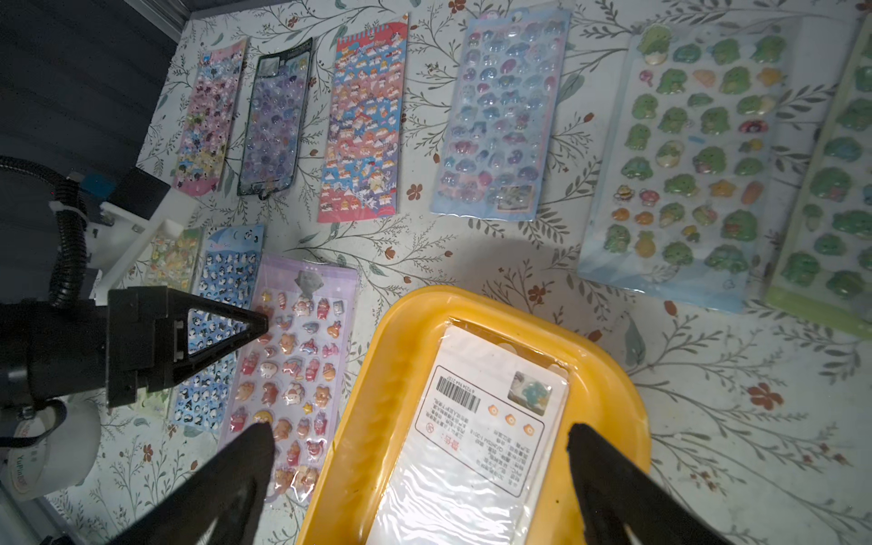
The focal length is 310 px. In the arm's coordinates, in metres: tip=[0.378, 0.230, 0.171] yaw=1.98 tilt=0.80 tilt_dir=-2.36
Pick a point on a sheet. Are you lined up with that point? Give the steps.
Sheet: at (491, 425)
Spot straight below the gripper: (493, 393)
Offset right in the image ≈ -0.002 m
Offset up in the image ≈ -0.021 m
Image right, in the arm's axes = (cos(yaw), sin(yaw)) = (cos(1.98), sin(1.98)) = (-0.398, 0.917)
Image up, in the arm's axes = (-sin(yaw), cos(yaw)) = (-0.917, -0.398)
Move = offset right · image right + offset up · image up = -0.002 · (-0.398, 0.917) + (-0.021) · (-0.917, -0.398) = (0.020, 0.007) m
Goal = tip + move = (0.378, 0.230) + (0.020, 0.007) = (0.398, 0.237) m
Length of the move = √(0.020² + 0.007²) = 0.021 m
Lined up (within 0.02 m)? 0.021 ≥ 0.02, so no
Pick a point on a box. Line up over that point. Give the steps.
Box: at (405, 320)
Spot straight below the gripper: (493, 393)
Offset right in the image ≈ -0.055 m
Offset up in the image ≈ 0.048 m
Image right, in the arm's axes = (cos(yaw), sin(yaw)) = (cos(1.98), sin(1.98)) = (-0.398, 0.917)
Image up, in the arm's axes = (-sin(yaw), cos(yaw)) = (-0.917, -0.398)
Move = offset right · image right + offset up · image up = -0.055 · (-0.398, 0.917) + 0.048 · (-0.917, -0.398) = (-0.022, -0.070) m
Goal = tip + move = (0.378, 0.230) + (-0.022, -0.070) = (0.356, 0.160) m
Length of the move = √((-0.022)² + (-0.070)²) = 0.073 m
Lined up before the move (within 0.02 m)? 0.073 ≥ 0.02, so no
